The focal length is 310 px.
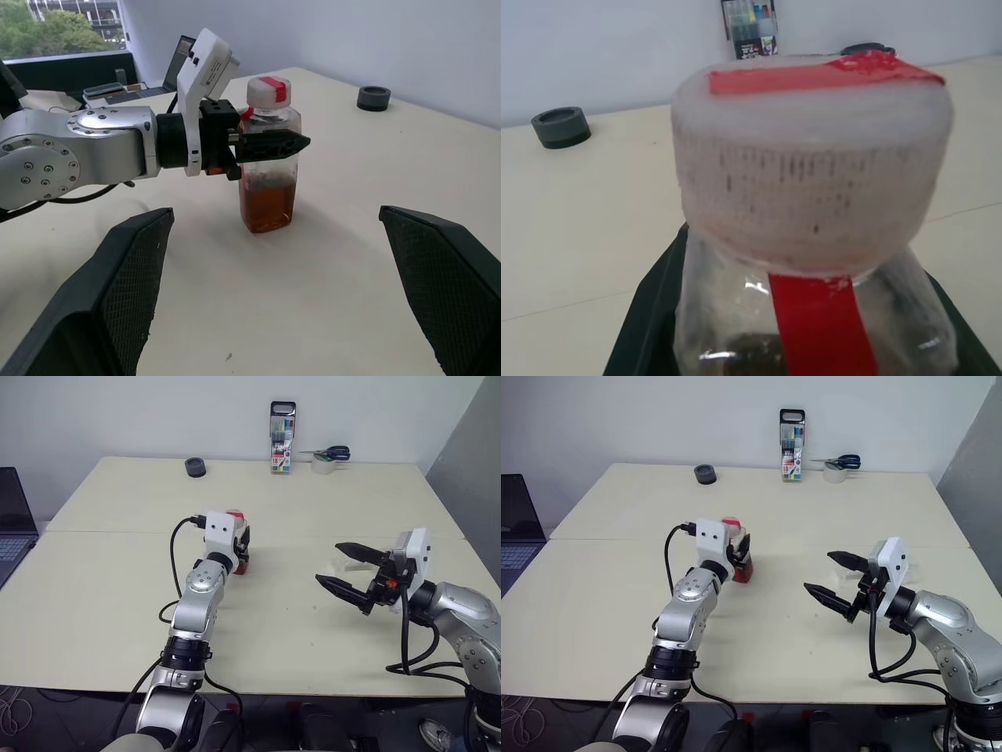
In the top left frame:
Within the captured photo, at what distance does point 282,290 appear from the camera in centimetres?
27.4

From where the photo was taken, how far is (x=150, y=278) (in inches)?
3.13

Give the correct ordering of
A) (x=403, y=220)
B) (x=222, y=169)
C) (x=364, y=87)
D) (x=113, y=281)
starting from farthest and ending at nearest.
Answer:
(x=364, y=87), (x=222, y=169), (x=403, y=220), (x=113, y=281)

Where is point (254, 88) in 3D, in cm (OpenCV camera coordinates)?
(0.7, -8.5, 26.2)

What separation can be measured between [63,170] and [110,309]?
0.206 meters

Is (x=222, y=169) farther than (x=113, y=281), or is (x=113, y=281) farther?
(x=222, y=169)

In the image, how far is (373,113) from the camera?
61.8 cm

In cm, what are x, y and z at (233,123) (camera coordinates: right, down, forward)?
(-1.0, -5.7, 26.7)

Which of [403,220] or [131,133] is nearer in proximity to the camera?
[403,220]

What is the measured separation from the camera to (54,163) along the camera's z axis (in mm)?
225

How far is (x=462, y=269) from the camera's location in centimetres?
6.5

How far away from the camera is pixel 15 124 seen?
0.221m

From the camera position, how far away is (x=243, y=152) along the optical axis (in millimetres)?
268

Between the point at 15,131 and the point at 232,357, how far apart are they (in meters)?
0.225

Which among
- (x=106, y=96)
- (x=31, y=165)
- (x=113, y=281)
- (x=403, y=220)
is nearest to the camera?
(x=113, y=281)

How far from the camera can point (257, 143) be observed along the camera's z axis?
0.871ft

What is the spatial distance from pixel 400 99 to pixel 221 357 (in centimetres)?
67.2

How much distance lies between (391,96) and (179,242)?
2.016ft

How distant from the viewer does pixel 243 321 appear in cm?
25.0

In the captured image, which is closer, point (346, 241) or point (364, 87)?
point (346, 241)

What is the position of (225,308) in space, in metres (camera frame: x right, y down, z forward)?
(-0.017, 0.101, 0.261)

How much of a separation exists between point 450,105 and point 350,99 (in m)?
0.194
